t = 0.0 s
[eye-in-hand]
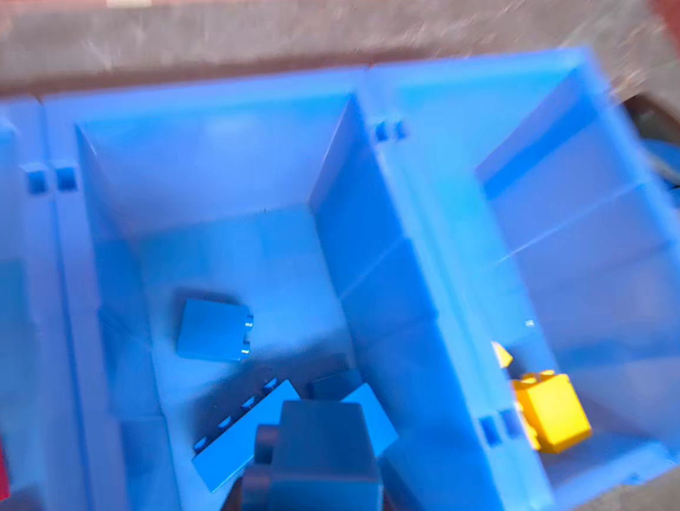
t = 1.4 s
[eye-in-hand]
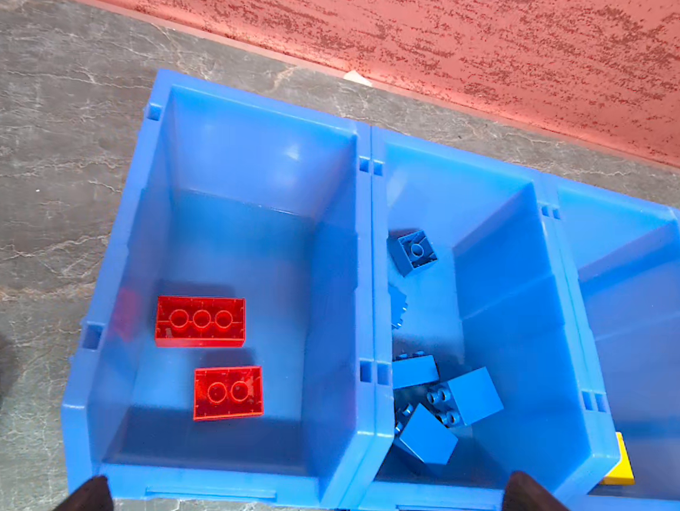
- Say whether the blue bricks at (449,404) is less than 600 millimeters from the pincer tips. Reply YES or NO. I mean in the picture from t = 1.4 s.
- YES.
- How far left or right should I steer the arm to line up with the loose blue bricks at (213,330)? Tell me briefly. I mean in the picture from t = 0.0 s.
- Probably 57 millimeters left.
